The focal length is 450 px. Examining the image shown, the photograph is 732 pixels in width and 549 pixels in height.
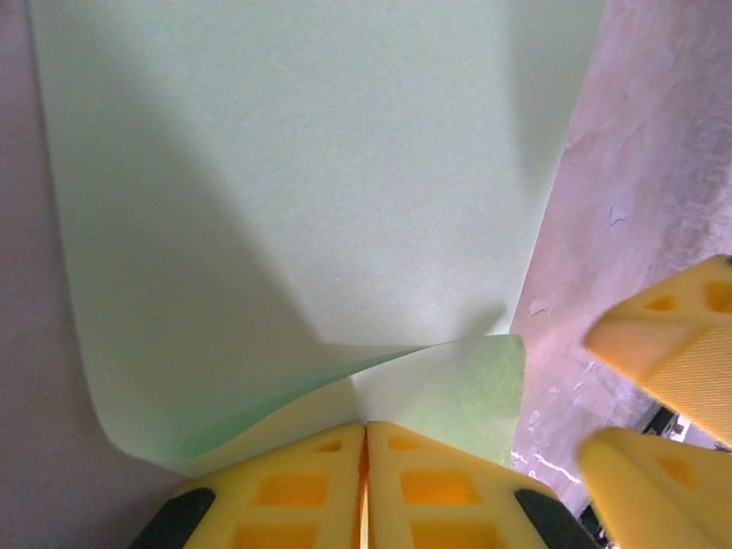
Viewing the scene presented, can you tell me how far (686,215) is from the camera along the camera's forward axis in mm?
225

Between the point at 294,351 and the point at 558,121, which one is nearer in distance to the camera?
the point at 294,351

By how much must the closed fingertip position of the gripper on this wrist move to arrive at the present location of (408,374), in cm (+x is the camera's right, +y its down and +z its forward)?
(1.0, -1.4, 0.3)

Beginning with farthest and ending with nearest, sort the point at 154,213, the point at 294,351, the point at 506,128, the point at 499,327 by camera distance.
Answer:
the point at 499,327
the point at 506,128
the point at 294,351
the point at 154,213

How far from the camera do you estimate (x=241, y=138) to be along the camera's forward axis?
5.5 centimetres

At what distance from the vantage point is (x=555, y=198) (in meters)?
0.118

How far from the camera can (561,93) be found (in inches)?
4.05

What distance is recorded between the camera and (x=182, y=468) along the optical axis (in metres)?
0.065

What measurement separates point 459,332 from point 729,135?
0.747 ft

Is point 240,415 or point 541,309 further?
point 541,309

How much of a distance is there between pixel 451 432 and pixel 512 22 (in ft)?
0.301

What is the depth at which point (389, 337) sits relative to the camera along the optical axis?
8.8 centimetres

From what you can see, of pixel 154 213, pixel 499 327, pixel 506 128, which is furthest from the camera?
pixel 499 327

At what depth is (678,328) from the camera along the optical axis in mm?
103

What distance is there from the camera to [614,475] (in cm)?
8.5

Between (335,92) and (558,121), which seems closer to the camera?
(335,92)

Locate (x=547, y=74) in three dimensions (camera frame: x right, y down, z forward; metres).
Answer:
(0.041, -0.044, 0.097)

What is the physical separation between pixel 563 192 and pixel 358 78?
3.10 inches

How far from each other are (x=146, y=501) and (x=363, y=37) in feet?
0.235

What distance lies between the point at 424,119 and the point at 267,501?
0.067m

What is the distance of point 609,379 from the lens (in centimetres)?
22.4

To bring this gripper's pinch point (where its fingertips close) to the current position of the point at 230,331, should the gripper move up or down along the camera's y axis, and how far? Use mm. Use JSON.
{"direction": "up", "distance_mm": 27}

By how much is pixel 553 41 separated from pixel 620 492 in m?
0.091

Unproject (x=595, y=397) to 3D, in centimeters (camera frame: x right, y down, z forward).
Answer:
(11.5, 5.8, 21.8)

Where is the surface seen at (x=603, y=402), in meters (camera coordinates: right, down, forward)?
(0.127, 0.064, 0.232)

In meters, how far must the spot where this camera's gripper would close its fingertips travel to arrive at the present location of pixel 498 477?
0.034

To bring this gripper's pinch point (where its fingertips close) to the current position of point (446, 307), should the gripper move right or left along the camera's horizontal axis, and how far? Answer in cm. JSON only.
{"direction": "right", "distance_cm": 1.9}
